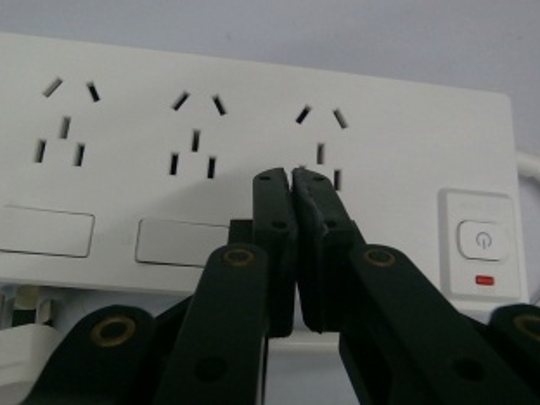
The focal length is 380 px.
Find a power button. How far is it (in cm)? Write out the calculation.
Location: (480, 236)
Opposite edges: (482, 222), (482, 258)
Size in pixels = 258 - 222 = 36 px
Actual size ~ 1.3 cm
Distance from the camera = focal length * actual size / size in pixels = 380 * 1.3 / 36 = 13.7 cm
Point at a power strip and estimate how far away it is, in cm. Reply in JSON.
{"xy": [89, 149], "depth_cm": 12.6}
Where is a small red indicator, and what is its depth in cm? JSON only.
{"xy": [483, 279], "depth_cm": 12.8}
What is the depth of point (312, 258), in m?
0.08
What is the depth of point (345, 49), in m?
0.17
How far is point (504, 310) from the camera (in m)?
0.06
